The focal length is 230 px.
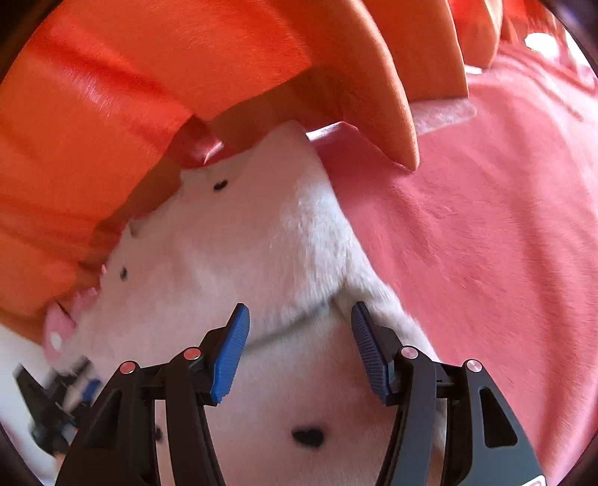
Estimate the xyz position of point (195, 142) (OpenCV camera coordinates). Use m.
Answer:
(-0.143, -0.154, 0.274)

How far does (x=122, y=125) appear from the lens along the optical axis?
17.7cm

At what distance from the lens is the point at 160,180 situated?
0.275 m

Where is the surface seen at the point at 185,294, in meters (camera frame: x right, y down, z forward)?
(-0.107, 0.041, 0.200)

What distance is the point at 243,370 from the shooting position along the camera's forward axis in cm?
14.1

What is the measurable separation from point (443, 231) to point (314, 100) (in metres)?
0.177

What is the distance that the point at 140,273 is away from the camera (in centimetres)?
26.3

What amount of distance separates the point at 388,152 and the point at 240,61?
0.157 m

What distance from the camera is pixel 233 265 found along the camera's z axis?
185mm

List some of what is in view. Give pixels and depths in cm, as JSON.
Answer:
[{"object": "pink blanket", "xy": [486, 243], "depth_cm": 10.8}]

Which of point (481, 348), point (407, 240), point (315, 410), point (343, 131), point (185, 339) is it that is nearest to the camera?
point (481, 348)

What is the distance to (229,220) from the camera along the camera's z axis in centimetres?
21.4

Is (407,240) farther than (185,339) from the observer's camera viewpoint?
No

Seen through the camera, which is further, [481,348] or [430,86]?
[430,86]

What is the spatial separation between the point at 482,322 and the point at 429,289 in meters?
0.039

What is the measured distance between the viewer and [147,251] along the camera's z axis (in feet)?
0.908

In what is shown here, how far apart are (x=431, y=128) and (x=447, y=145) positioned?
2.9 centimetres

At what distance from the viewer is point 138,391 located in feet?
0.180
